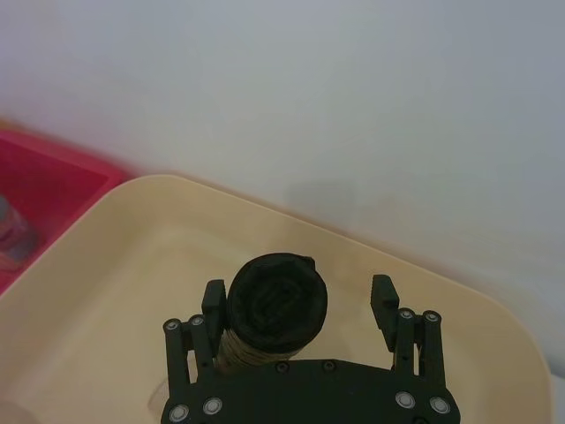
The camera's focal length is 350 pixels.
The camera is separated from the point at 265,400 by 99 millimeters.
The distance between the lens and the point at 516,120 is 155 millimeters.
In camera coordinates, the point at 109,285 has a depth of 319 millimeters.
Of the point at 231,69 and the point at 95,359, the one in front from the camera's view is the point at 231,69.
The distance between the camera and the point at 357,151 comes out to 215 millimeters.
From the viewpoint of this photo, the point at 171,63 is 232 millimeters away.
The estimated distance from the point at 171,63 to the point at 516,120 is 205 millimeters.
